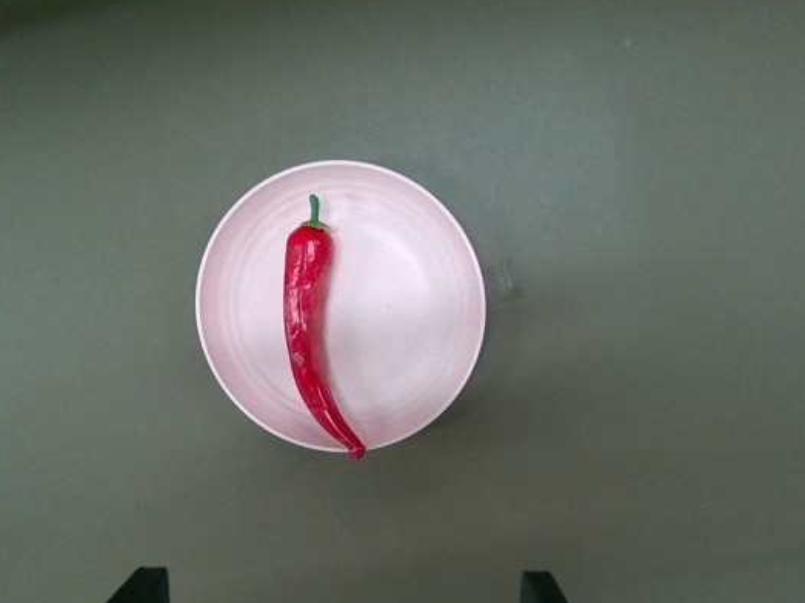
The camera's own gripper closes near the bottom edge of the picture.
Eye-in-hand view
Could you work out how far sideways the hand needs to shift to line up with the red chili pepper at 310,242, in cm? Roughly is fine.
Just about 4cm to the left.
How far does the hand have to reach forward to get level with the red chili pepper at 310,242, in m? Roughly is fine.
The red chili pepper at 310,242 is 0.25m ahead.
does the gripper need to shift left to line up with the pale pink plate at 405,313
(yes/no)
no
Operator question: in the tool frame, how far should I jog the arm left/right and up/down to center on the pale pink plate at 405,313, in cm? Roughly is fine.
The gripper should go 2cm to the right and 7cm up.
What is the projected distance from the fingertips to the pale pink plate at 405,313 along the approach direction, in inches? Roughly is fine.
Around 10in to go.
